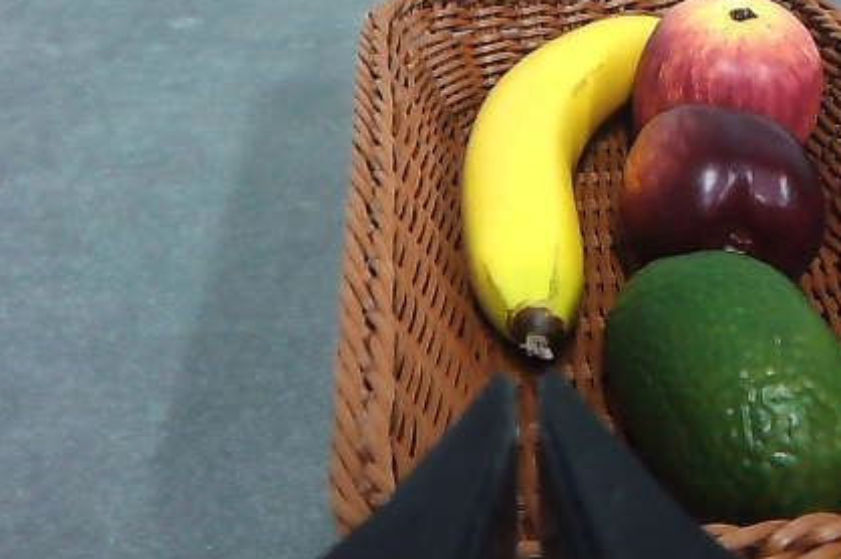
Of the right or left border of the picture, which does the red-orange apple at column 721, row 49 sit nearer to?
Right.
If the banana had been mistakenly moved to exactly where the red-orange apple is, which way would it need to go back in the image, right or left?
Left.
